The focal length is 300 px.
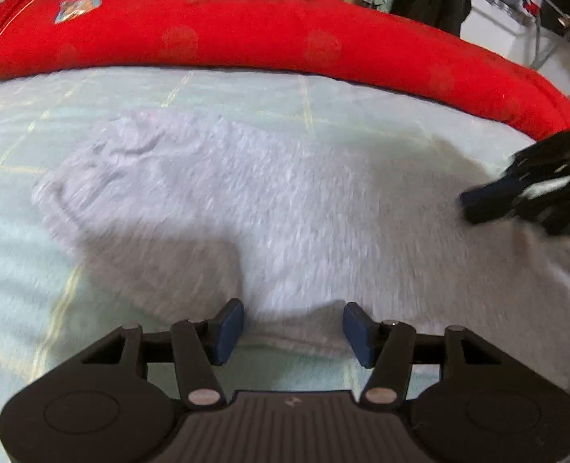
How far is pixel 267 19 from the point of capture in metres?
0.335

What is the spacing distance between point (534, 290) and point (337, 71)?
0.365 meters

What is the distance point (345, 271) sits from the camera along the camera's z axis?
0.555 ft

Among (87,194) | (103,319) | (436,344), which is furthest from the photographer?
(87,194)

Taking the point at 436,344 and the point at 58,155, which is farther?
the point at 58,155

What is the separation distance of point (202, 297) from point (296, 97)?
0.873 feet

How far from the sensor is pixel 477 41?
1.660m

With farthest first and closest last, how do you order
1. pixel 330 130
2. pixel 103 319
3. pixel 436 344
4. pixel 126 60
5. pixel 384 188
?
pixel 126 60 > pixel 330 130 > pixel 384 188 > pixel 103 319 > pixel 436 344

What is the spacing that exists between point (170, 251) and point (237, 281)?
4.2 cm

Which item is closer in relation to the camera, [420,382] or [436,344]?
[436,344]

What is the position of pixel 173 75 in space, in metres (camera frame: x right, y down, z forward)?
(-0.147, -0.204, 0.335)

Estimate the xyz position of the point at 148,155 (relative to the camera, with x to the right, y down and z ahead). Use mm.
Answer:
(-106, -59, 210)

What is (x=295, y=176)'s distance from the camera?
219 mm

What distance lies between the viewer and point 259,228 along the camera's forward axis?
0.591ft

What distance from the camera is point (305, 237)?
0.181m

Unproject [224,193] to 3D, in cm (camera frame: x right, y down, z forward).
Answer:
(-4.0, -2.5, 19.5)

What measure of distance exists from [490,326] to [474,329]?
0.054 ft

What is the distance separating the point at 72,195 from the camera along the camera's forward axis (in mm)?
170

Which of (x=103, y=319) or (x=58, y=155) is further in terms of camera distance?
(x=58, y=155)

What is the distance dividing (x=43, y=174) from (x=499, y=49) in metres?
2.887

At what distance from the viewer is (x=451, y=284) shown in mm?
174

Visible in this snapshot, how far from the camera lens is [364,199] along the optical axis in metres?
0.215

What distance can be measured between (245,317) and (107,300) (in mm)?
73
